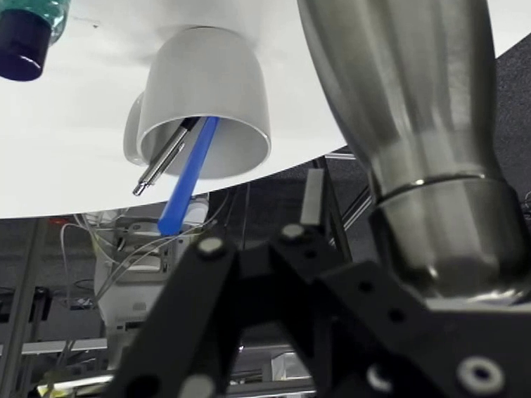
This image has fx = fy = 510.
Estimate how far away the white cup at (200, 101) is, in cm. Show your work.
Actual size ≈ 9.3 cm
Opposite edges: (144, 89), (268, 116)
Apparent size = √((268 - 144)² + (116 - 89)²) = 127 px
Distance = focal length × actual size / apparent size = 510 × 9.3 / 127 = 37.3 cm
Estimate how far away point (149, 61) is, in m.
0.45
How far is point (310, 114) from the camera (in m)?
0.55
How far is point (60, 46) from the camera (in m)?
0.42
